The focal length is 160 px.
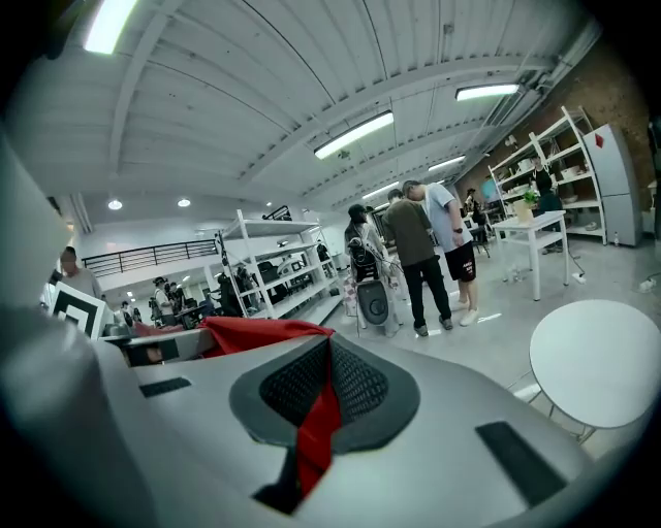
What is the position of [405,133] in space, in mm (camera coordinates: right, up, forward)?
(1384, 2527, 2364)

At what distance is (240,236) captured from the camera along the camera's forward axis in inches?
81.83

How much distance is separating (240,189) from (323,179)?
1.984 meters

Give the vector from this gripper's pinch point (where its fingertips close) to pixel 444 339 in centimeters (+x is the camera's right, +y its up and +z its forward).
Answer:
(104.3, -67.1, 109.2)

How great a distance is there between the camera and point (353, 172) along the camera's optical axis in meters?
3.362

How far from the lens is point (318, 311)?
2683 mm

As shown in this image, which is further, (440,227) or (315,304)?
(315,304)

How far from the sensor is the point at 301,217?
3.746m

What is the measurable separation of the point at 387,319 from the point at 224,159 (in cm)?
290.7

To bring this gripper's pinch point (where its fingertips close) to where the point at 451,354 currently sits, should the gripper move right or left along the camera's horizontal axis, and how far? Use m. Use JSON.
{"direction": "right", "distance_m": 0.984}

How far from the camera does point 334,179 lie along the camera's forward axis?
357.9 centimetres

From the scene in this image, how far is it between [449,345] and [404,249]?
0.982m

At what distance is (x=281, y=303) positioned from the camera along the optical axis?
2319mm

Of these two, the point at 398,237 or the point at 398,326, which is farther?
the point at 398,326

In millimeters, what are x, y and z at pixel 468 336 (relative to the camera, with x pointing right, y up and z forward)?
(1214, -671, 1075)

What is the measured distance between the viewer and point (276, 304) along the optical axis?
2.354 m

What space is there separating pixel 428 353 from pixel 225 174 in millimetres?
3468

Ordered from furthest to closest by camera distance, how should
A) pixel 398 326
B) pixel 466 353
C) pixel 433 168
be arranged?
pixel 433 168, pixel 398 326, pixel 466 353

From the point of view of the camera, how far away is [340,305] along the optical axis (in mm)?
3165

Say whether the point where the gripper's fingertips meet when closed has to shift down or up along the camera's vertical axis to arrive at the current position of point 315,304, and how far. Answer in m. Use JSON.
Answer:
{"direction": "down", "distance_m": 0.813}

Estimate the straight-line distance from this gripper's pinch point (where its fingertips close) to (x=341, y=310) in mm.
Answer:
2923

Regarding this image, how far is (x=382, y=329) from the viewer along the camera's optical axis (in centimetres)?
181.9

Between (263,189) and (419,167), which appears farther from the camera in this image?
(419,167)

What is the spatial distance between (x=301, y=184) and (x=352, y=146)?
1.426 m

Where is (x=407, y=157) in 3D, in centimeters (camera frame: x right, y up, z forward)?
(191.3, 277.2, 340.4)

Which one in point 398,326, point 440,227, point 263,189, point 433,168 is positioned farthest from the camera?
point 433,168

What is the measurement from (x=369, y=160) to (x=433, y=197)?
2.576m
